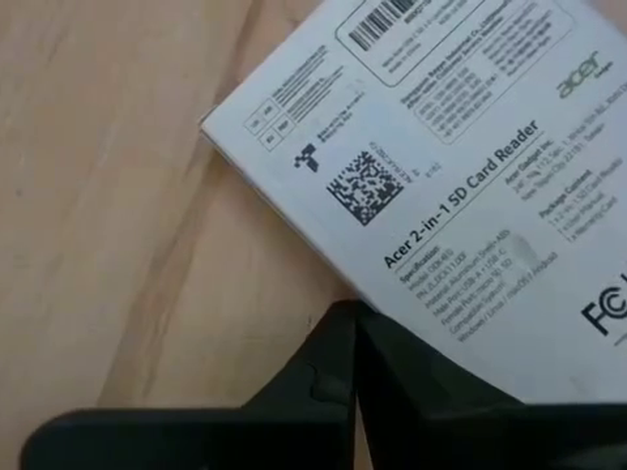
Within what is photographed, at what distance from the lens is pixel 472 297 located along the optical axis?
92 millimetres

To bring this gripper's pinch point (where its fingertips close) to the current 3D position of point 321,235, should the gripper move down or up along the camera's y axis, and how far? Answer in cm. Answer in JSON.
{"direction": "up", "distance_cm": 2.0}

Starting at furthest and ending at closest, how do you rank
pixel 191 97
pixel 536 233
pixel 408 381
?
pixel 191 97 > pixel 536 233 > pixel 408 381

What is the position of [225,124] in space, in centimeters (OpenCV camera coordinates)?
(-2.1, -2.6, 10.0)

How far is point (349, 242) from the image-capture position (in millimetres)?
95

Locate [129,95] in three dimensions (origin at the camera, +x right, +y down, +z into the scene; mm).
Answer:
(-50, -38, 116)

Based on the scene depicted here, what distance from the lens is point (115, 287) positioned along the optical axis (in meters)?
0.10

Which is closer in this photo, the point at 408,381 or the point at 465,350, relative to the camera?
the point at 408,381

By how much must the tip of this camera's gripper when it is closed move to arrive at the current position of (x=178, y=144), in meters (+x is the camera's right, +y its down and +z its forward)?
(-0.046, -0.044, 0.004)

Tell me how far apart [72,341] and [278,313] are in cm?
4.7

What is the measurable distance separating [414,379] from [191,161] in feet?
0.26

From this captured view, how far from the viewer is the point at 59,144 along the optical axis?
10.8cm

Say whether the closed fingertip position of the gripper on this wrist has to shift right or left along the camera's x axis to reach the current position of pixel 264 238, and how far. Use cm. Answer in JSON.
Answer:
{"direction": "left", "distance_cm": 2.2}

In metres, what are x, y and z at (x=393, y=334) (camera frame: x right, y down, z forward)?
(0.016, 0.020, 0.083)

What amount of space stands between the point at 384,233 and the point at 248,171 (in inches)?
1.35

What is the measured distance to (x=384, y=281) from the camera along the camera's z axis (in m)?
0.09

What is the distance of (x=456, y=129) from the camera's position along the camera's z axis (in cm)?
9.5

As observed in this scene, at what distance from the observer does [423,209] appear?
0.09 metres

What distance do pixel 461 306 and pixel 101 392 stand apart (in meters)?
0.08

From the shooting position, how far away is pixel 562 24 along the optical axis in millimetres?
93

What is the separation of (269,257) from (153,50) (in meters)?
0.07

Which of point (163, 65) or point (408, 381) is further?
point (163, 65)

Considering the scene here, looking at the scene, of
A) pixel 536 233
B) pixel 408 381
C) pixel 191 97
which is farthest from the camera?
pixel 191 97

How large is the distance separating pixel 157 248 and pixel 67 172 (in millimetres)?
30

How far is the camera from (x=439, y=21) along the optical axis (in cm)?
9.6

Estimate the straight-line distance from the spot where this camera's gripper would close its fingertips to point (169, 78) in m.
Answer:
0.08

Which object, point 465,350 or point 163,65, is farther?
point 163,65
